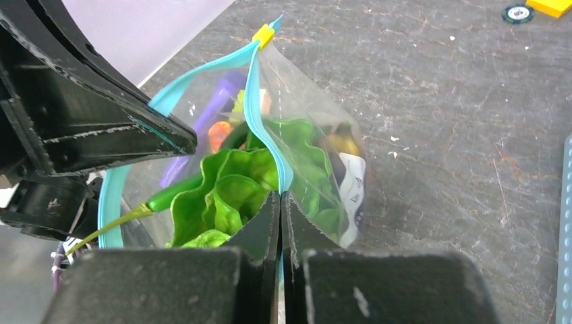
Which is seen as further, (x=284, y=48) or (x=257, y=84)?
(x=284, y=48)

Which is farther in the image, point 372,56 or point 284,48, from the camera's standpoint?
point 284,48

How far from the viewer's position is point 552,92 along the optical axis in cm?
37.7

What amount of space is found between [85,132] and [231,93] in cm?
9.0

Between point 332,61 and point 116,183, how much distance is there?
1.338 feet

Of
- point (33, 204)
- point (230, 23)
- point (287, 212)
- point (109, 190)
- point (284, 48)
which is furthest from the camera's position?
point (230, 23)

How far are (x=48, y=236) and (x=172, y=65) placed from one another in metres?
0.409

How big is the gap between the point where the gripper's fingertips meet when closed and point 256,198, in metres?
0.036

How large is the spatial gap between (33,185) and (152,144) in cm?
29.3

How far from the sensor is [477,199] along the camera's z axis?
34.7 cm

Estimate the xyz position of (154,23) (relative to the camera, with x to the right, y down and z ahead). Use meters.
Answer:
(-0.292, -0.314, 0.651)

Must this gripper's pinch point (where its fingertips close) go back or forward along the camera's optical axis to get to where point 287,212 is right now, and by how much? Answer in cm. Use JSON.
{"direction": "back", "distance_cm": 4.1}

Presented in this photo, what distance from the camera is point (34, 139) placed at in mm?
155

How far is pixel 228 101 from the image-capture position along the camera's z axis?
20.0 centimetres

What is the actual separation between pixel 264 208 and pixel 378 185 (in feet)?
1.007

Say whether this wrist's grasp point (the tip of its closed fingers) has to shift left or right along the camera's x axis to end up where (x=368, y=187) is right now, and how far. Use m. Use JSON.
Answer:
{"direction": "right", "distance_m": 0.114}

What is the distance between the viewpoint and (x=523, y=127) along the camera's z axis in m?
0.368

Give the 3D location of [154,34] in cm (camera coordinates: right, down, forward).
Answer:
(-29.8, -29.5, 66.2)

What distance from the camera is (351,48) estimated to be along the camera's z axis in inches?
19.99

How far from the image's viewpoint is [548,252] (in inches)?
12.05

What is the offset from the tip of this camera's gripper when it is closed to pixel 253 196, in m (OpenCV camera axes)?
(-0.018, 0.004, 0.032)

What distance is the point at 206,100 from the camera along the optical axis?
0.195 m

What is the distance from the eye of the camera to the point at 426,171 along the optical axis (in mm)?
379

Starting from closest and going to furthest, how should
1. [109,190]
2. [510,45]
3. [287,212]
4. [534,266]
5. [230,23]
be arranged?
[287,212], [109,190], [534,266], [510,45], [230,23]

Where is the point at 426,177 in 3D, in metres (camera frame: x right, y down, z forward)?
(0.184, 0.019, 0.375)

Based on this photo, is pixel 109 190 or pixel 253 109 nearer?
pixel 253 109

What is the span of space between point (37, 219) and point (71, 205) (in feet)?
0.125
